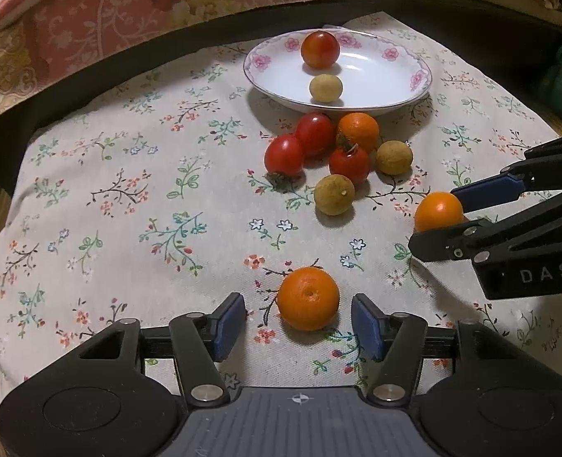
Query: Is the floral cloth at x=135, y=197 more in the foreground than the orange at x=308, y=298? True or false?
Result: False.
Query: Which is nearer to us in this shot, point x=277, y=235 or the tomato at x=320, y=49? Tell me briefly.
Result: point x=277, y=235
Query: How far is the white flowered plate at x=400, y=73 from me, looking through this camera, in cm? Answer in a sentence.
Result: The camera is 27.9 cm from the white flowered plate at x=400, y=73.
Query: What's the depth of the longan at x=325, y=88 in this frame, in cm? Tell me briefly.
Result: About 24.7 cm.
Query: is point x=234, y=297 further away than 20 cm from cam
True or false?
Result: False.
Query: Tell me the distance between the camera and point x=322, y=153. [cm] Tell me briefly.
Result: Somewhere near 23.3 cm.
